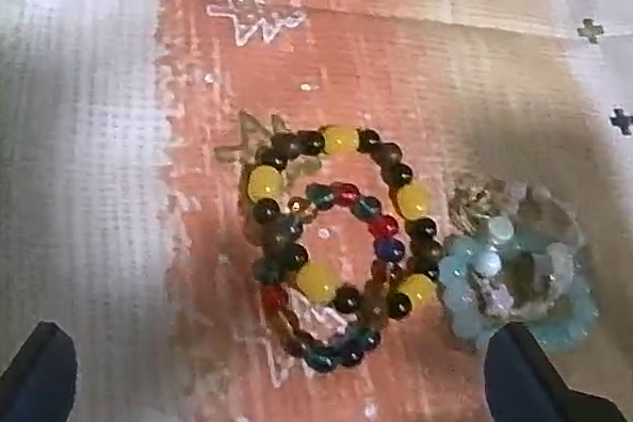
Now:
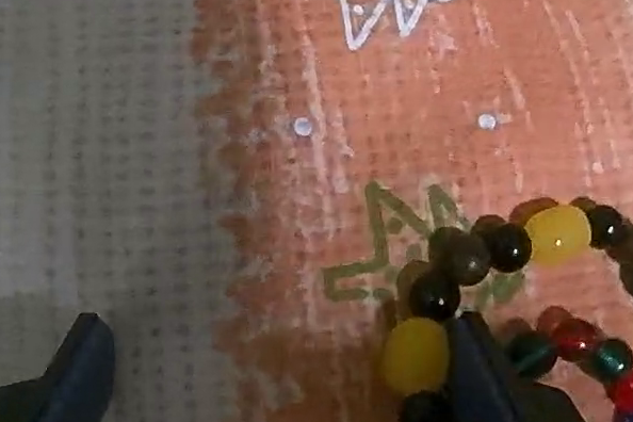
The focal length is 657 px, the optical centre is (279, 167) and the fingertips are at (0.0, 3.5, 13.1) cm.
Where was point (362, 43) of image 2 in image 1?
[244, 43]
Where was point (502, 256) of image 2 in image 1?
[309, 147]
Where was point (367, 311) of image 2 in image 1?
[235, 169]
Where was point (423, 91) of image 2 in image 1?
[273, 69]
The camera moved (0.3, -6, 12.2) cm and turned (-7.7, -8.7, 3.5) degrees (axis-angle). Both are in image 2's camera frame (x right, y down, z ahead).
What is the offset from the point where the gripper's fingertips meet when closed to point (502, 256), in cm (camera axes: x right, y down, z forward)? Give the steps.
In image 1: (309, 147)
Lens distortion: small
Corrected for the turn = (309, 147) rotated by (7.7, 8.7, -3.5) degrees = (408, 51)
Shift in y = 51 - 256 = -205 px
Pixels from centre = 51 - 167 = -116 px
Depth = (focal length * move down - pixels from centre * move ahead) / shift = (657 * (-6) - (-116) * 12.2) / (-205) = (-3942 - (-1415.2)) / (-205) = -2526.8 / (-205) = 12.3 cm
Right of the camera ≈ 4.4 cm
Down from the camera ≈ 1.7 cm
Offset = (right, down, depth) - fingertips = (4.4, 1.7, 12.3) - (0.0, 3.5, 13.1) = (4.4, -1.8, -0.8) cm
Would the fingertips close on that exact spot? no
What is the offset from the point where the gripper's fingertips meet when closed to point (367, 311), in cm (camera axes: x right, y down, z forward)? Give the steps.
In image 1: (235, 169)
Lens distortion: small
Corrected for the turn = (235, 169) rotated by (7.7, 8.7, -3.5) degrees = (333, 80)
Shift in y = 80 - 311 = -231 px
Pixels from centre = 80 - 167 = -87 px
Depth = (focal length * move down - pixels from centre * move ahead) / shift = (657 * (-6) - (-87) * 12.2) / (-231) = (-3942 - (-1061.4)) / (-231) = -2880.6 / (-231) = 12.5 cm
Right of the camera = (x - centre x) * depth / focal length = (367 - 279) * 12.5 / 657 = 1.7 cm
Down from the camera = (y - centre y) * depth / focal length = (311 - 167) * 12.5 / 657 = 2.7 cm
Offset = (right, down, depth) - fingertips = (1.7, 2.7, 12.5) - (0.0, 3.5, 13.1) = (1.7, -0.8, -0.6) cm
Would the fingertips close on that exact spot? yes
